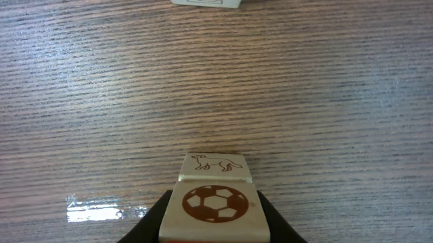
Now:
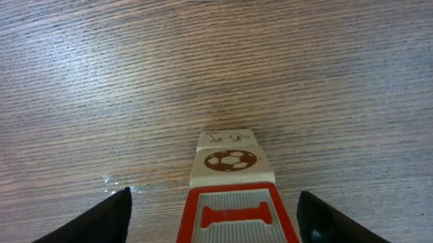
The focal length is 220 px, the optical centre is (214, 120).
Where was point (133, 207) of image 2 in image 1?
[100, 237]
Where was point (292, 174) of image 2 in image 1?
[286, 206]
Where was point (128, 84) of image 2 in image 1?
[103, 94]
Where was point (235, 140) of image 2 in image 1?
[224, 168]
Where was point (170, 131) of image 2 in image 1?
[150, 151]
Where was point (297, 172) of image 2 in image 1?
[291, 204]
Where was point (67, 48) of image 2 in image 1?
[33, 47]
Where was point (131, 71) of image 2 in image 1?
[108, 80]
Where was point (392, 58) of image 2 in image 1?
[400, 85]
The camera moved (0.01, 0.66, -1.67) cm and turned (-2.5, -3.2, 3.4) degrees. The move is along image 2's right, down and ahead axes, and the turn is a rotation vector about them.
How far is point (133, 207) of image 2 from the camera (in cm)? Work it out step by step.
Match in image 1: (100, 237)
Lens distortion: small
Corrected for the turn = (100, 237) rotated by (2.5, 3.2, -3.4) degrees = (124, 228)
Shift in y = 228 - 207 = 21 px
Pixels from centre = 228 - 120 = 108 px
Depth = (focal length · move down - pixels from centre · move ahead) / shift = (220 · 0.66 - 108 · (-1.67)) / 21 = (145.2 - (-180.36)) / 21 = 325.56 / 21 = 15.5 cm
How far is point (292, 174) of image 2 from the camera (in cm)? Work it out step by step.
Match in image 1: (286, 206)
Lens distortion: small
Corrected for the turn = (286, 206) rotated by (2.5, 3.2, -3.4) degrees = (303, 192)
Shift in y = 192 - 174 = 18 px
Pixels from centre = 192 - 120 = 72 px
Depth = (focal length · move down - pixels from centre · move ahead) / shift = (220 · 0.66 - 72 · (-1.67)) / 18 = (145.2 - (-120.24)) / 18 = 265.44 / 18 = 14.7 cm
